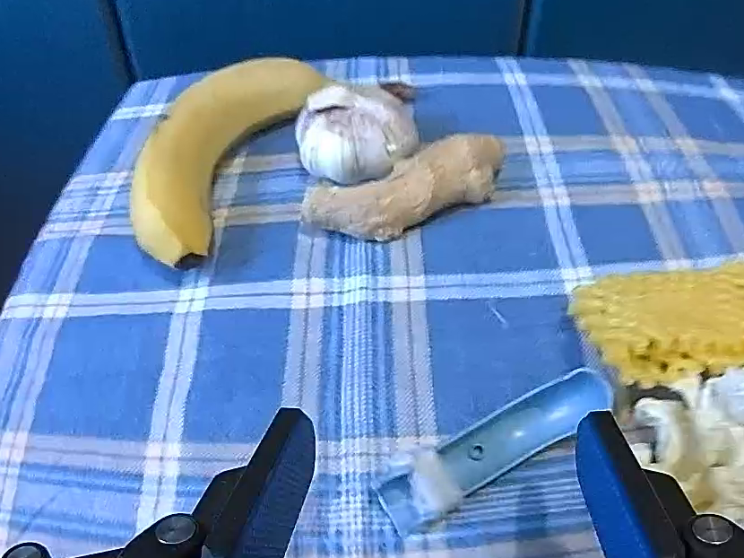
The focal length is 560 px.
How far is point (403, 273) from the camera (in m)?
0.21
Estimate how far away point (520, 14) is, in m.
0.51
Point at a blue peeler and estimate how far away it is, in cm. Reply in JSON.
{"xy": [498, 453], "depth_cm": 16.6}
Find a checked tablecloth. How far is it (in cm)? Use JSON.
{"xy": [247, 346], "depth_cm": 19.0}
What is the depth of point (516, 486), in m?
0.16
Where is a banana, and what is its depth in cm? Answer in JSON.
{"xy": [193, 157], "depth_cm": 22.3}
